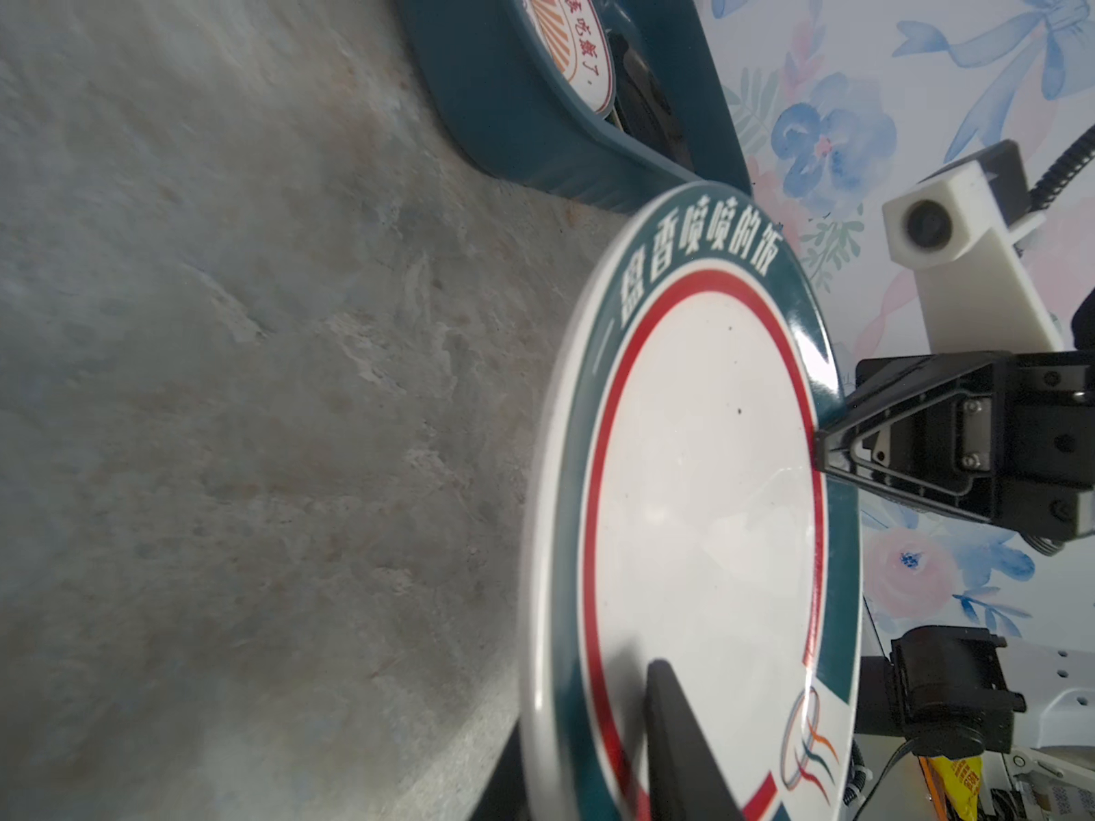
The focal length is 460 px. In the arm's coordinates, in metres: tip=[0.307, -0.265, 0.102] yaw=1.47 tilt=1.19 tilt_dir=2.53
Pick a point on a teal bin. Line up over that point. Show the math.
Teal bin: at (517, 118)
Spot straight below the gripper: (389, 676)
Offset right in the picture ≈ -0.013 m (as if seen from straight overhead; perspective puts the point's pixel right of the landing spot)
Offset up in the picture ≈ 0.206 m
Picture right, in the arm's axes = (cos(yaw), sin(yaw)) = (cos(1.47), sin(1.47)) = (0.101, 0.995)
Picture up, in the arm's axes = (-sin(yaw), cos(yaw)) = (-0.995, 0.101)
Move = offset right × picture right + offset up × picture up = -0.013 × (0.101, 0.995) + 0.206 × (-0.995, 0.101) = (-0.206, 0.008) m
New position = tip + move = (0.307, -0.265) + (-0.206, 0.008) = (0.101, -0.257) m
Length of the move = √((-0.206)² + 0.008²) = 0.206 m
Lined up already (within 0.02 m)? 0.206 ≥ 0.02, so no
